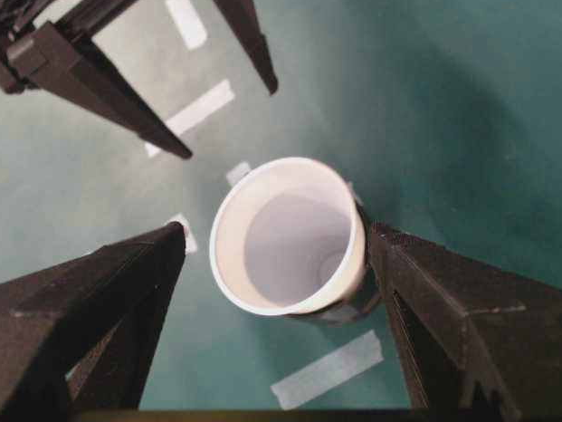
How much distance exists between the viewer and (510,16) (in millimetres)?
368

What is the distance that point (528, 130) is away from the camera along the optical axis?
13.64 inches

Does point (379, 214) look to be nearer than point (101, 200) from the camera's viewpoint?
Yes

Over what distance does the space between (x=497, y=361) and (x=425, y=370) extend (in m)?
0.04

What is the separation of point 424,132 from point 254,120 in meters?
0.12

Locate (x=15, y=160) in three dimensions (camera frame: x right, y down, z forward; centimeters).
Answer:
(-22.0, -4.2, 48.8)

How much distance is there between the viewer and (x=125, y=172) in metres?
0.44

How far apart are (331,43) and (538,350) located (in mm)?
360

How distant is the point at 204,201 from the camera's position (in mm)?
413

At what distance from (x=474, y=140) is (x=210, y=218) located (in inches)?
7.08

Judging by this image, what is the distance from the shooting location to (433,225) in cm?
35.1

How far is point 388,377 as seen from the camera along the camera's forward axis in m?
0.34

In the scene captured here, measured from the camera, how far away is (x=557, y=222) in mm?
326

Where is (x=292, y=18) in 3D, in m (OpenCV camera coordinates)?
(0.008, -0.138, 0.426)

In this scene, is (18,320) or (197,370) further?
(197,370)

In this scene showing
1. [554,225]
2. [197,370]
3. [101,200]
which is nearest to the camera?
[554,225]

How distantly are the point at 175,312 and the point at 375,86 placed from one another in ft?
0.66

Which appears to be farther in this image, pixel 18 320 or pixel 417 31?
pixel 417 31

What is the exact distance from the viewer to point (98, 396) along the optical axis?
0.11 m

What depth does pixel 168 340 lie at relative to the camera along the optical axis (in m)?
0.39

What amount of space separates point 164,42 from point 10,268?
0.21 meters

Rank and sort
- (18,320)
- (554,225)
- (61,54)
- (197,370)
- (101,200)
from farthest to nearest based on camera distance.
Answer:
(101,200) → (197,370) → (554,225) → (61,54) → (18,320)

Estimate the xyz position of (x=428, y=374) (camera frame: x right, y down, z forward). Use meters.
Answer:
(0.029, 0.032, 0.116)
